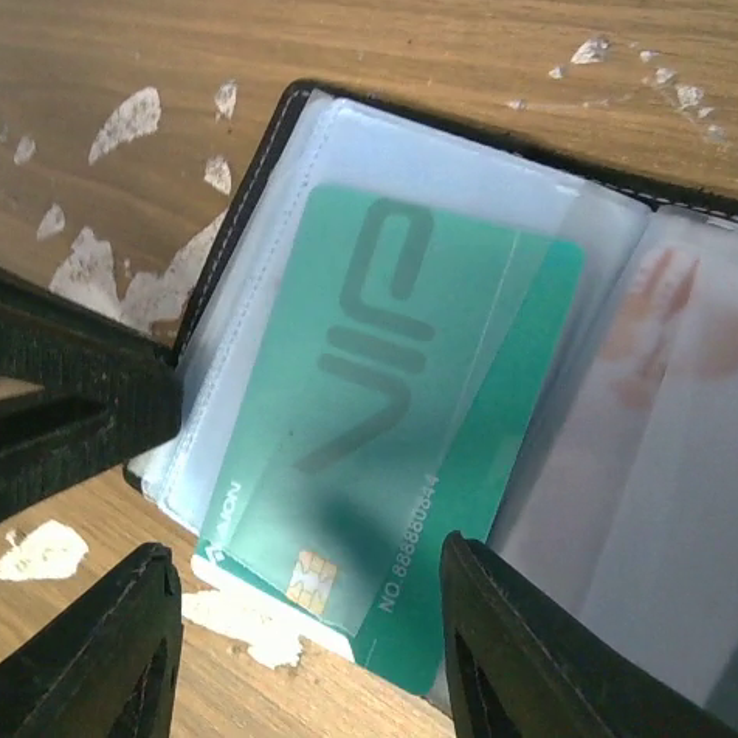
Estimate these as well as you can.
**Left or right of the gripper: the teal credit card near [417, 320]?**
Right.

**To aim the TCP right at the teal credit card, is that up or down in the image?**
Up.

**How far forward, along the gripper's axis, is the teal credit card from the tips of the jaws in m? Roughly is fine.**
0.03 m.

